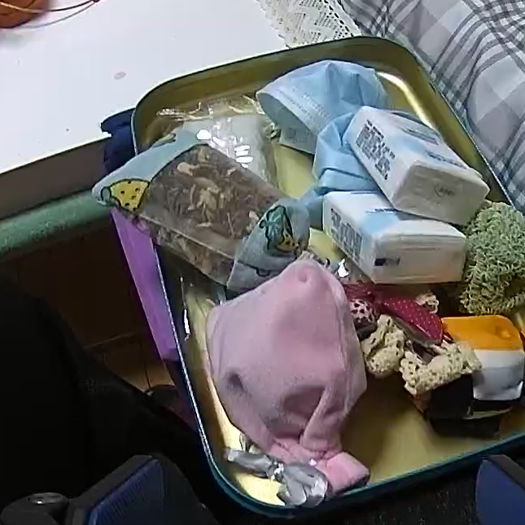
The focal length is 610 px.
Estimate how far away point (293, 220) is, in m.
0.30
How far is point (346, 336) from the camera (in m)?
0.26
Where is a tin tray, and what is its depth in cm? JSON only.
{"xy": [383, 435], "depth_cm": 30.1}
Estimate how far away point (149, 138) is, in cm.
39.2
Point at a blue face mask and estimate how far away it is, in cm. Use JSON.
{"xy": [329, 89], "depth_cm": 34.0}
